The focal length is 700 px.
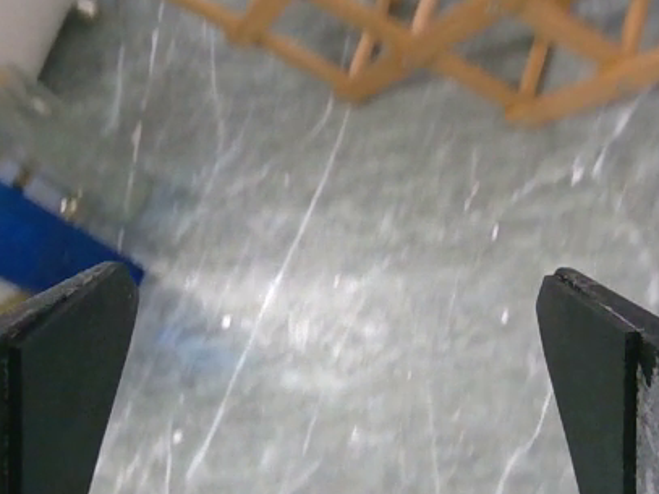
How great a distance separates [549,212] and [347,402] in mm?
206

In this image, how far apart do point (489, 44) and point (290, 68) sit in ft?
0.615

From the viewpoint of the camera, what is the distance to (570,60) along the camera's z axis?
0.557 m

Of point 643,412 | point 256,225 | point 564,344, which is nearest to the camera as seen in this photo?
point 643,412

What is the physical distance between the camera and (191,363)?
1.897 feet

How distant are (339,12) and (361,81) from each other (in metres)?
0.085

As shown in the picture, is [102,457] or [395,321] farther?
[102,457]

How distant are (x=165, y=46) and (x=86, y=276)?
2.091 feet

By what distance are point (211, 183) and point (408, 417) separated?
27.6 centimetres

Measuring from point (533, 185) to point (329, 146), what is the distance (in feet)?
0.588

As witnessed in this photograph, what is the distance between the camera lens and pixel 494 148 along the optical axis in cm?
55.5

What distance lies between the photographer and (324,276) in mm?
566

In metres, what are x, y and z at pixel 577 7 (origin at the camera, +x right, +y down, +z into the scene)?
(0.211, -0.204, 0.574)

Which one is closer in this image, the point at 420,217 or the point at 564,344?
the point at 564,344

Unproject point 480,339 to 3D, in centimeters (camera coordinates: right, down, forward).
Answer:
(10.8, 6.5, 50.5)

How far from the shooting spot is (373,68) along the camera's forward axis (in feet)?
1.790

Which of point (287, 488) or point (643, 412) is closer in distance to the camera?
point (643, 412)

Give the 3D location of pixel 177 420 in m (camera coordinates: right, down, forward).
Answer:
(-0.118, 0.134, 0.565)

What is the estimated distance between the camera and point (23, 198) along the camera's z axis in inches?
19.68

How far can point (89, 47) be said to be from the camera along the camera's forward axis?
2.506 ft

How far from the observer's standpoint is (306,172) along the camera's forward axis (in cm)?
60.7

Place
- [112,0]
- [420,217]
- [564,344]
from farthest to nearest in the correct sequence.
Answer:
[112,0]
[420,217]
[564,344]

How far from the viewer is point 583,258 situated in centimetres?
50.0
